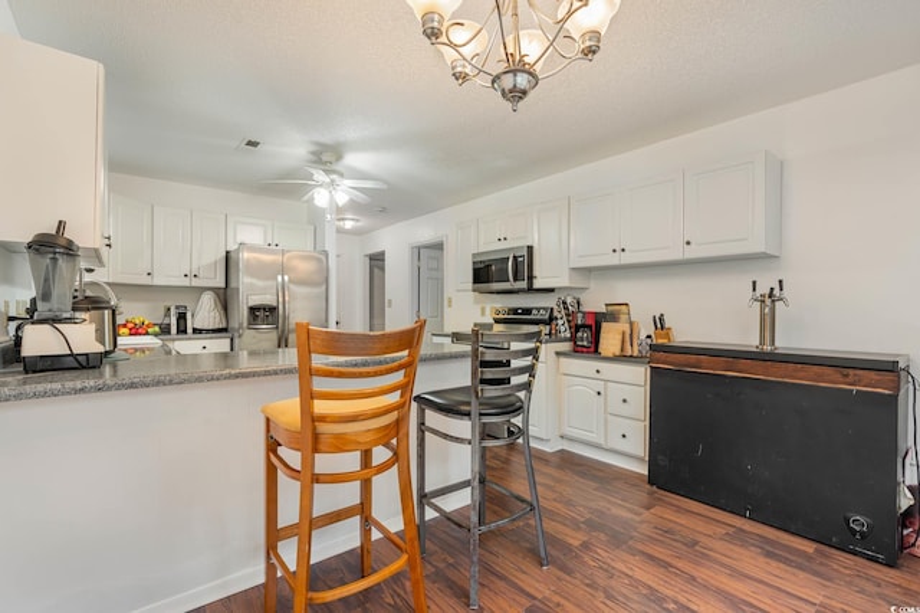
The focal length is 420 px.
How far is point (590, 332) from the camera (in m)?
3.420
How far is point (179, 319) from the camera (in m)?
4.262
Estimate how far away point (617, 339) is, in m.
3.166
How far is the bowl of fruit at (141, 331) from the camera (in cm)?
376.6
